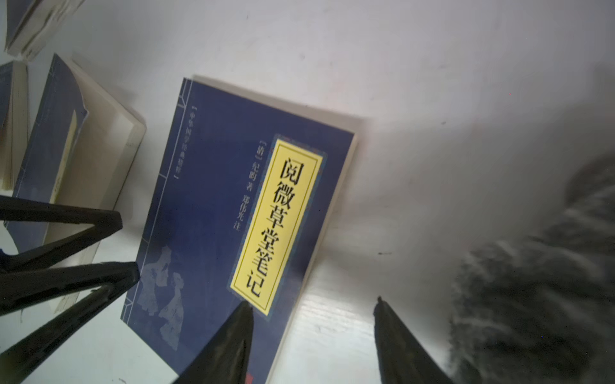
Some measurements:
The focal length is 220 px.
Input: How should I move, left or right, to get my gripper in line with the blue book at pixel [253, 167]?
Output: left
Input: Are my fingertips within 15 cm of the cover at pixel [62, 112]? True or false?
Output: False.
Input: wrist camera vertical offset from the tool axis to the blue book at pixel [253, 167]
Answer in centimetres. Digits only. Use signs: + is down.
Output: -4.0
